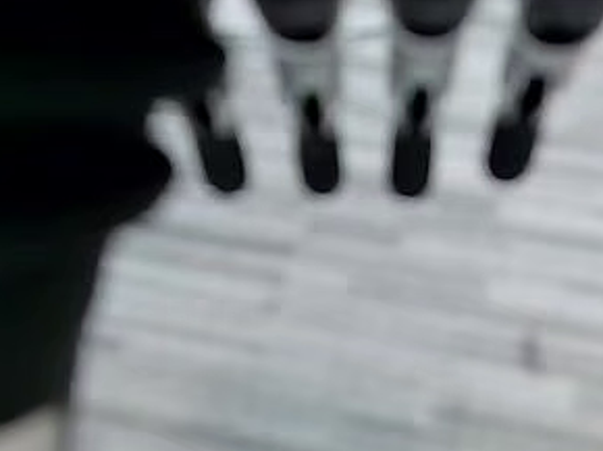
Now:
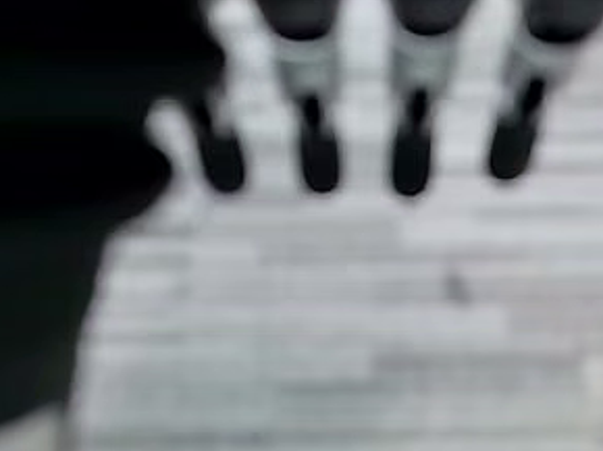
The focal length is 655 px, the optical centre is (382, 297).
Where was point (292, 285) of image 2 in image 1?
[373, 319]
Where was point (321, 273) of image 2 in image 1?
[402, 313]
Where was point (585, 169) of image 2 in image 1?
out of view
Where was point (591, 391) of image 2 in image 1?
out of view
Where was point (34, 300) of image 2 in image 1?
on the gripper
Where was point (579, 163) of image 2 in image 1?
out of view
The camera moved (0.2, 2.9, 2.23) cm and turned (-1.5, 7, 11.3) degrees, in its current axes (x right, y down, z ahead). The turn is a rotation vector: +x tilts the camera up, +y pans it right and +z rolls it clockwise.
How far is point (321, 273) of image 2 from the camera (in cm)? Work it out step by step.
Same point in image 1: (402, 313)
Lens distortion: small
Without the rotation = (402, 313) rotated by (1.5, -7, -11.3) degrees = (323, 300)
Disparity in y = 300 - 273 = 27 px
Pixels from centre = 300 - 297 = 3 px
Depth = (focal length * move down - pixels from centre * move ahead) / disparity = (655 * 2.9 - 3 * 2.23) / 27 = (1899.5 - 6.69) / 27 = 1892.81 / 27 = 70.1 cm
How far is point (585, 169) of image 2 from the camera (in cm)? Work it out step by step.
Same point in image 1: out of view, so can't triangulate
Depth: about 75.8 cm
